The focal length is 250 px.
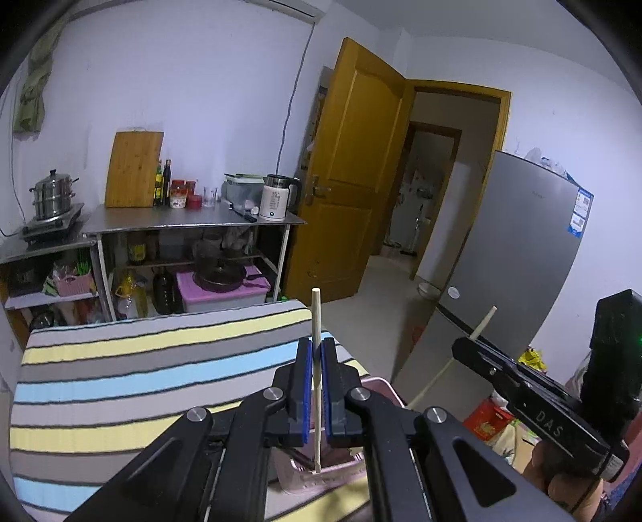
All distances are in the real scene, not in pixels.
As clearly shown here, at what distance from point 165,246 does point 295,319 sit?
108.1 cm

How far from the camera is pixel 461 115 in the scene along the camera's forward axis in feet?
6.65

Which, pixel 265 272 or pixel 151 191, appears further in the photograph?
pixel 265 272

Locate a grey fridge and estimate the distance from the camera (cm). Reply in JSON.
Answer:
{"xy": [518, 273], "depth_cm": 74.2}

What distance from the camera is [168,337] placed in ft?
1.44

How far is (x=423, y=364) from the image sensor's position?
1154 millimetres

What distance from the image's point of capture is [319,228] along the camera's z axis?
1.61 metres

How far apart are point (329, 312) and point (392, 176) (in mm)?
1207

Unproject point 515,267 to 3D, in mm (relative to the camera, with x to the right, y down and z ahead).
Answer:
(789, -53, 748)

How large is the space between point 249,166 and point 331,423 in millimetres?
1653

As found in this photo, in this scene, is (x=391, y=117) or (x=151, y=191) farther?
(x=391, y=117)

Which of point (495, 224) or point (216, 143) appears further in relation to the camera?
point (216, 143)

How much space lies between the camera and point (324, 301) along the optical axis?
203.6 centimetres

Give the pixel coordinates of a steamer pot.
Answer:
(52,195)

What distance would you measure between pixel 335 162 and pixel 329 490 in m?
1.55

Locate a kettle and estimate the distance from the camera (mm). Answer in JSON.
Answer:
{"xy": [277, 199], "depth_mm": 1209}

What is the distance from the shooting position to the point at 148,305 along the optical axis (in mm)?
1330

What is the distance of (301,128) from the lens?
1508 mm

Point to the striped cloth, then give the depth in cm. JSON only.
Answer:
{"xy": [120, 382], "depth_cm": 30.6}

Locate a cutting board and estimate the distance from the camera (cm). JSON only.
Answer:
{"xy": [135, 169], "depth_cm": 97.4}

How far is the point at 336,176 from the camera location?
1.47 m

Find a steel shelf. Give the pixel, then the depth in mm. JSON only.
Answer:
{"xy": [193, 223], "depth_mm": 1011}

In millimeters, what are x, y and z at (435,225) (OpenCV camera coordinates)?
(1412, -665, 2670)
